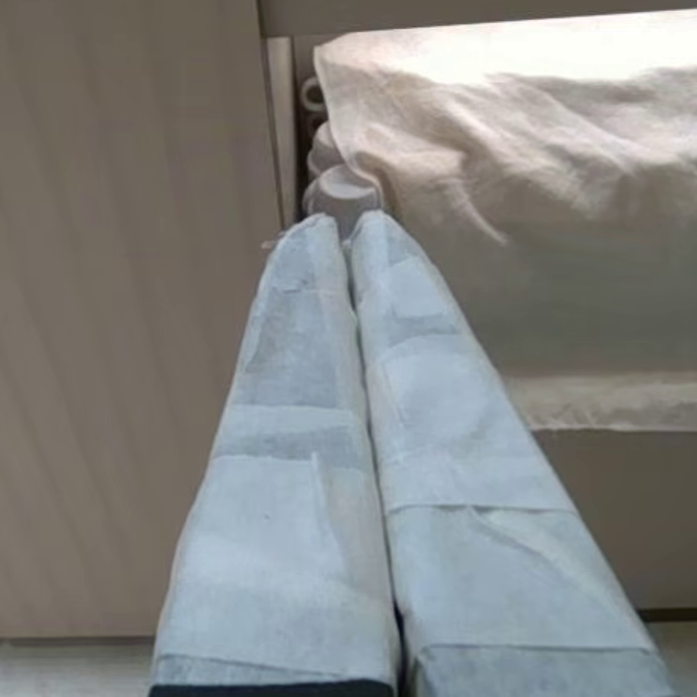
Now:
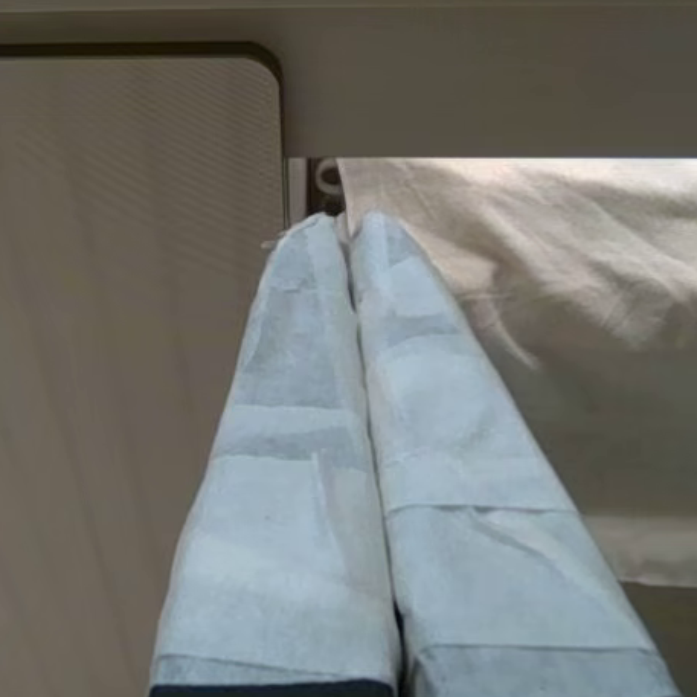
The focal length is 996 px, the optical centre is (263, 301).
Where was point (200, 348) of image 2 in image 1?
[204, 220]
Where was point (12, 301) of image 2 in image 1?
[41, 186]
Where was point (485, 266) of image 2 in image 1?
[454, 155]
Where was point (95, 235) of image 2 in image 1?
[108, 118]
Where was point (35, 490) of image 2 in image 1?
[68, 372]
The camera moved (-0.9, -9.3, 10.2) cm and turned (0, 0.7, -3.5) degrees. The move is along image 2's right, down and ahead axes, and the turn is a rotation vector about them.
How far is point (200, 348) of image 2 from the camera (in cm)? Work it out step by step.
In image 1: (204, 220)
Lens distortion: small
Without the rotation = (204, 220) rotated by (0, -0.7, 3.5) degrees = (197, 216)
Shift in y = 216 - 348 = -132 px
Pixels from centre = 216 - 301 = -85 px
Depth = (focal length * move down - pixels from centre * move ahead) / shift = (996 * (-9.3) - (-85) * 10.2) / (-132) = (-9262.8 - (-867)) / (-132) = -8395.8 / (-132) = 63.6 cm
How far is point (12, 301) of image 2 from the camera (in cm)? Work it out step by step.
In image 1: (41, 186)
Lens distortion: small
Without the rotation = (41, 186) rotated by (0, -0.7, 3.5) degrees = (36, 172)
Shift in y = 172 - 301 = -129 px
Pixels from centre = 172 - 301 = -129 px
Depth = (focal length * move down - pixels from centre * move ahead) / shift = (996 * (-9.3) - (-129) * 10.2) / (-129) = (-9262.8 - (-1315.8)) / (-129) = -7947 / (-129) = 61.6 cm
